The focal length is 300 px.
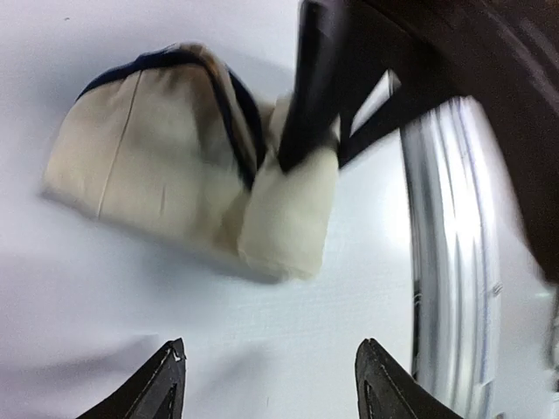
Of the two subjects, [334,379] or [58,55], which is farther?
[334,379]

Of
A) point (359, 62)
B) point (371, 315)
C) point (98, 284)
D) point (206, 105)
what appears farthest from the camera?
point (371, 315)

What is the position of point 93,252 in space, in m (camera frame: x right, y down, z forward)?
(-0.070, 0.019, 0.103)

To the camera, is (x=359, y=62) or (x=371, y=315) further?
(x=371, y=315)

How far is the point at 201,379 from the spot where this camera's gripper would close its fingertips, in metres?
0.042

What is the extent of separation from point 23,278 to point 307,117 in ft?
0.411

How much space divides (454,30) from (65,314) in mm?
165

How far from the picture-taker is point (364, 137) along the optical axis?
0.112 meters

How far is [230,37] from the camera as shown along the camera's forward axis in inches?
6.13

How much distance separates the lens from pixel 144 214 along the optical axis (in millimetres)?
109

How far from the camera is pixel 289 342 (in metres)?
0.134

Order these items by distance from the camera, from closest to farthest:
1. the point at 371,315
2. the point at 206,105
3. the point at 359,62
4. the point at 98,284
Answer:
the point at 359,62 < the point at 98,284 < the point at 206,105 < the point at 371,315

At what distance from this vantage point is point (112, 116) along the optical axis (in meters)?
0.106

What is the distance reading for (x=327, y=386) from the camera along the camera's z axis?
138 millimetres

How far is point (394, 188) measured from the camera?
193 mm

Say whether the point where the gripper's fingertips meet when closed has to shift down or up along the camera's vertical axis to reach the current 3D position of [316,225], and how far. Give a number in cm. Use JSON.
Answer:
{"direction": "up", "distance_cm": 4.4}

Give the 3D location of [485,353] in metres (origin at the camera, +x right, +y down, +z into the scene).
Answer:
(0.195, 0.136, 0.198)

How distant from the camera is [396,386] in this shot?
63 mm

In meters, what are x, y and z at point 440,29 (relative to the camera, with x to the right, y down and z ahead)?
(0.049, -0.051, 0.066)

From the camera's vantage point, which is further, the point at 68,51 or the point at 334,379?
the point at 334,379

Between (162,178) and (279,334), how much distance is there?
0.088 meters

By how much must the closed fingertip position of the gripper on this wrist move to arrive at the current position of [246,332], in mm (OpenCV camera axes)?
(-11, 5, 33)

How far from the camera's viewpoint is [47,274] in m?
0.092

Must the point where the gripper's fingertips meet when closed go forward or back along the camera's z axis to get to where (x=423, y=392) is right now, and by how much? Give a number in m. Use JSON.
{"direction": "back", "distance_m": 0.034}

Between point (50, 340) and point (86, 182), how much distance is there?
0.065 m

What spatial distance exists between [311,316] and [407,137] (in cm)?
15.7

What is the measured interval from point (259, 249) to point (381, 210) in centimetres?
10.3
